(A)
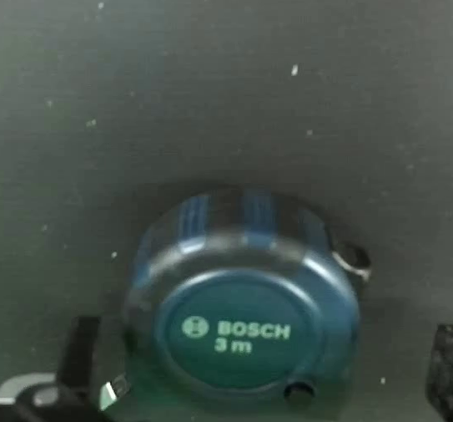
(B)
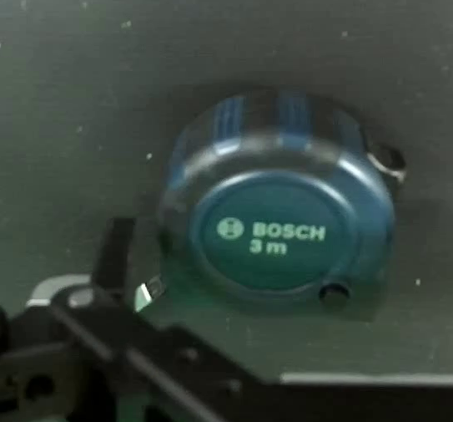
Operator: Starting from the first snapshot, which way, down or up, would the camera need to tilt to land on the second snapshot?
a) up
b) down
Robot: b) down
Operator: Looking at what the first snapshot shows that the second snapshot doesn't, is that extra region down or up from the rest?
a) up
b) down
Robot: a) up
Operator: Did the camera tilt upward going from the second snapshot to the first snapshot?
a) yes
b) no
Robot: a) yes
